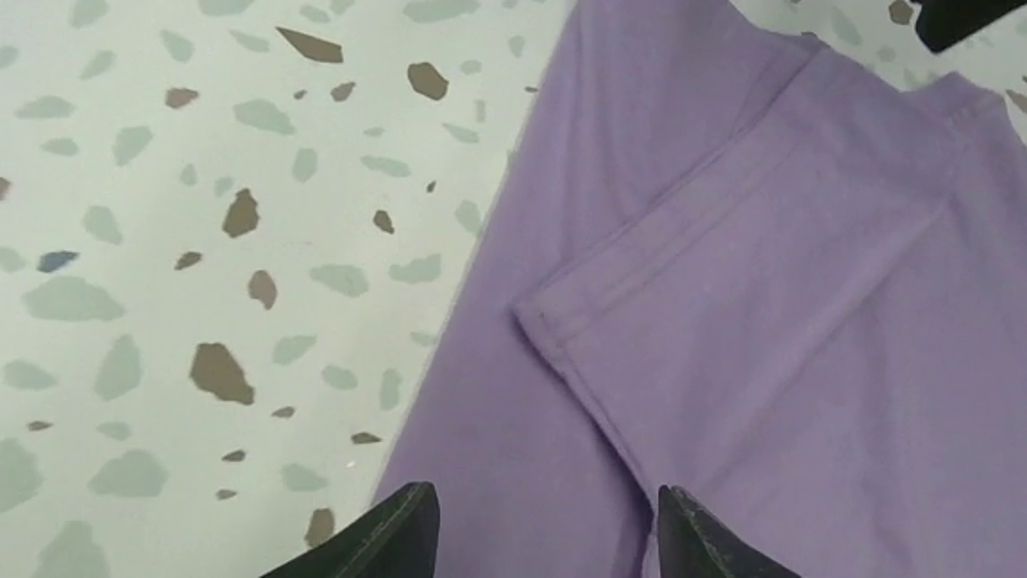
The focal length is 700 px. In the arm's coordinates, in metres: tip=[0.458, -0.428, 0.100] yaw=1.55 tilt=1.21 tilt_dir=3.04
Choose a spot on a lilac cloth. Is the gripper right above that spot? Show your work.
Lilac cloth: pixel (780, 287)
Going straight down, the gripper lands at: (501, 549)
Offset right in the picture: about 0.109 m
Offset up in the picture: about 0.105 m
Picture right, in the arm's axes = (cos(yaw), sin(yaw)) = (cos(1.55), sin(1.55)) = (0.021, 1.000)
Picture up, in the arm's axes = (-sin(yaw), cos(yaw)) = (-1.000, 0.021)
Move = offset right * picture right + offset up * picture up = 0.109 * (0.021, 1.000) + 0.105 * (-1.000, 0.021) = (-0.103, 0.111) m
New position = tip + move = (0.458, -0.428) + (-0.103, 0.111) = (0.355, -0.317) m
Length of the move = sqrt((-0.103)^2 + 0.111^2) = 0.151 m
Lined up (within 0.02 m)? 0.151 >= 0.02, so no
